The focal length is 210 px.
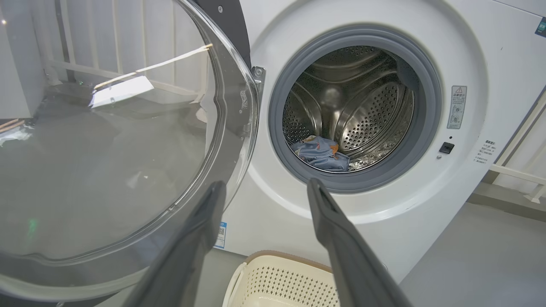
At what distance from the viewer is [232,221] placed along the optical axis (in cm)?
54.6

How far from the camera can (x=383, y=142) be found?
728 millimetres

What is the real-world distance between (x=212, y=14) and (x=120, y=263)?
12.15 inches

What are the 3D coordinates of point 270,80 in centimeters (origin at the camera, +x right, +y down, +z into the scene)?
(-0.5, -13.2, 40.8)

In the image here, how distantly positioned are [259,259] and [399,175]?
1.207 ft

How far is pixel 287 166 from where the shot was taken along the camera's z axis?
1.579 feet

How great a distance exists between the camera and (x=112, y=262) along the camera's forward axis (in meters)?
0.23

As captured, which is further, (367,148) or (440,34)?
(367,148)

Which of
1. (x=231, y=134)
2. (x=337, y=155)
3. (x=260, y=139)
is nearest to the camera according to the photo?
(x=231, y=134)

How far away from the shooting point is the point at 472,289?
663 mm

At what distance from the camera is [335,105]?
0.73 m

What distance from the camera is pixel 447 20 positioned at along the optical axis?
326mm

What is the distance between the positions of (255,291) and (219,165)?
37.3 cm

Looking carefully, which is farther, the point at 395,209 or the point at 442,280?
the point at 442,280

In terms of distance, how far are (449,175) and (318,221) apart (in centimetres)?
49.0

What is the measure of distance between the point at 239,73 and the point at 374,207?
1.435 ft

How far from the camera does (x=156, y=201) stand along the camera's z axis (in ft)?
0.96

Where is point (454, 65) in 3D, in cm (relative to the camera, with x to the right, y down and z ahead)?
(32.0, -14.6, 35.4)

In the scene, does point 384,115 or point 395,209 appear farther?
point 384,115

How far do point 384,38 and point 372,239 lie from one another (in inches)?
17.44

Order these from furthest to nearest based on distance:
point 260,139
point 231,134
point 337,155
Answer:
1. point 337,155
2. point 260,139
3. point 231,134

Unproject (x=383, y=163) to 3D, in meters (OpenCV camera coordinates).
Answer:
(0.266, 0.035, 0.499)

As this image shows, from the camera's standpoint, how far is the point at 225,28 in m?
0.27
